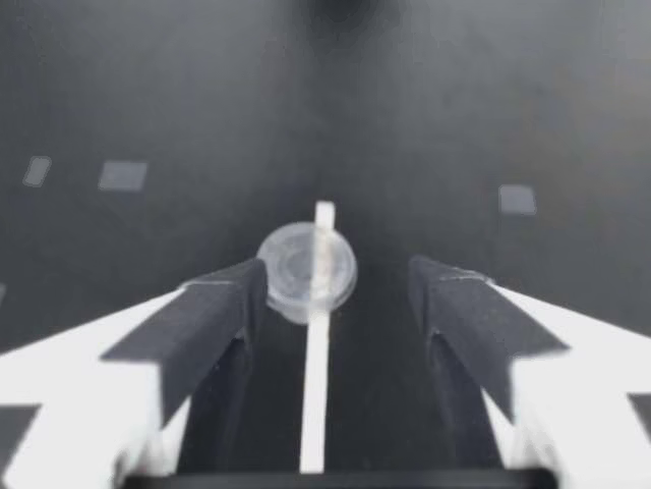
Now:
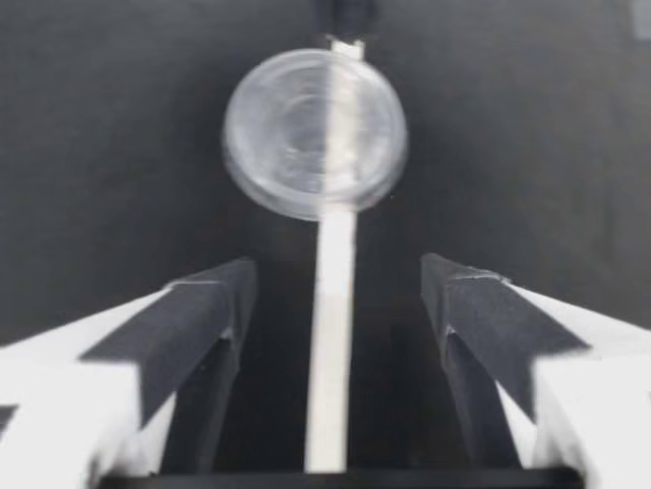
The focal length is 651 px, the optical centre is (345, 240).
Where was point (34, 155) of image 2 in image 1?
[130, 296]
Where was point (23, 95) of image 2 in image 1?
[123, 261]
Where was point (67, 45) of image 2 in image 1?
[150, 232]
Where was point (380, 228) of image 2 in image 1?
[342, 334]
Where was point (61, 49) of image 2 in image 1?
[146, 234]
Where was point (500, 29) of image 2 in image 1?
[413, 214]
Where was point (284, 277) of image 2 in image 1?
[283, 364]
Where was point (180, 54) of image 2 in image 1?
[218, 235]
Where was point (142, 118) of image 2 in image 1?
[196, 273]
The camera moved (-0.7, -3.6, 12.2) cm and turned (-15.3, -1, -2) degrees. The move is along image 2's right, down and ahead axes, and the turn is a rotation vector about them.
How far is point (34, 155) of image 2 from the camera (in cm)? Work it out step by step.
In image 1: (130, 296)
Lens distortion: small
Corrected for the turn = (130, 296) rotated by (15.3, 1, 2) degrees = (141, 113)
Shift in x = 141 - 34 = 107 px
Pixels from centre = 141 - 345 = -204 px
Depth = (focal length * move right - pixels from centre * move ahead) / shift = (651 * (-0.7) - (-204) * 12.2) / 107 = (-455.7 - (-2488.8)) / 107 = 2033.1 / 107 = 19.0 cm
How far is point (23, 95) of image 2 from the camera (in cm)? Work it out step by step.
In image 1: (123, 261)
Lens distortion: small
Corrected for the turn = (123, 261) rotated by (15.3, 1, 2) degrees = (132, 77)
Shift in x = 132 - 23 = 109 px
Pixels from centre = 132 - 345 = -213 px
Depth = (focal length * move right - pixels from centre * move ahead) / shift = (651 * (-0.7) - (-213) * 12.2) / 109 = (-455.7 - (-2598.6)) / 109 = 2142.9 / 109 = 19.7 cm
